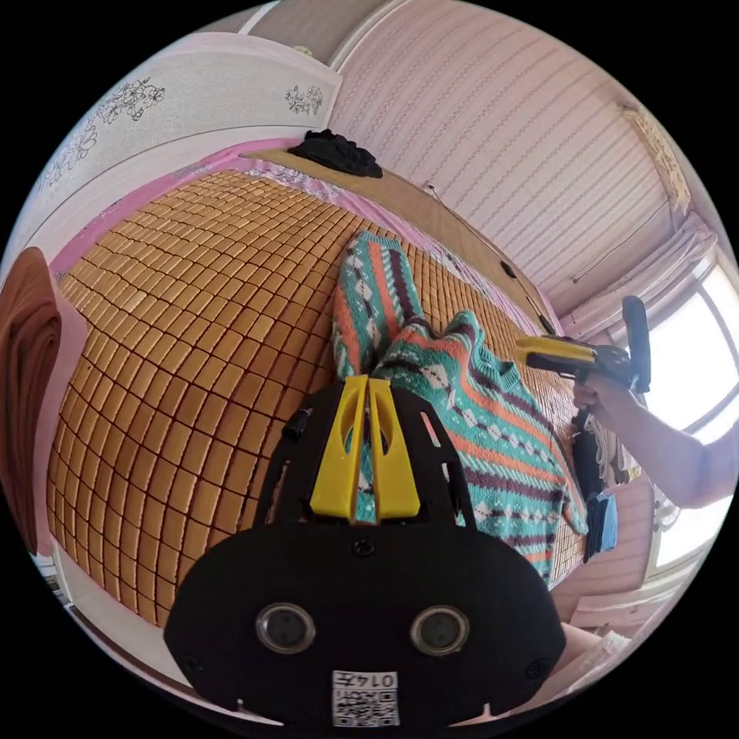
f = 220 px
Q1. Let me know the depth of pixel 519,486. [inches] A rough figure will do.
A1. ~15 inches.

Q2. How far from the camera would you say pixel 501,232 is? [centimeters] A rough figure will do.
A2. ~147 centimeters.

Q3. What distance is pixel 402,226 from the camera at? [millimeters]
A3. ~676 millimeters.

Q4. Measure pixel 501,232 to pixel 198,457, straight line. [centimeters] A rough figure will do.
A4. ~229 centimeters.

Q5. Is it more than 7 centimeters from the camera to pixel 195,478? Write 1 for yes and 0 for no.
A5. 1

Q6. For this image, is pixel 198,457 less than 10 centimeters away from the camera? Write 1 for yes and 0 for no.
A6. 0

